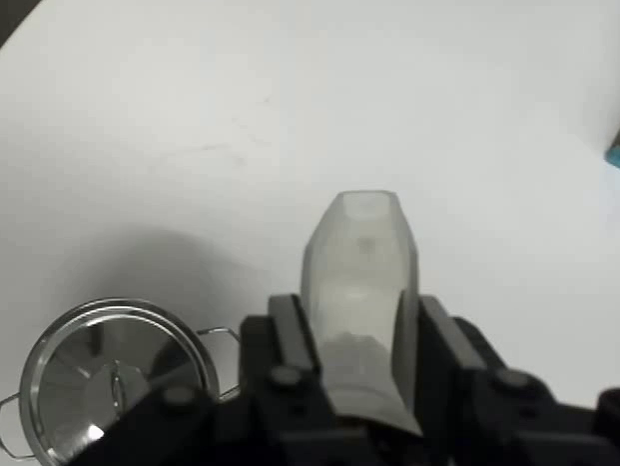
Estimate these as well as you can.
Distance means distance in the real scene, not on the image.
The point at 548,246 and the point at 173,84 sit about 0.241 m from each other.
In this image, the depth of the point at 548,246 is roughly 0.452 m.
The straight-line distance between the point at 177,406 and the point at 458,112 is 0.366 m.
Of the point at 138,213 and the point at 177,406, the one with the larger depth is the point at 138,213.
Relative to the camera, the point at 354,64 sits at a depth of 0.445 m.
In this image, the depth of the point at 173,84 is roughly 0.432 m.
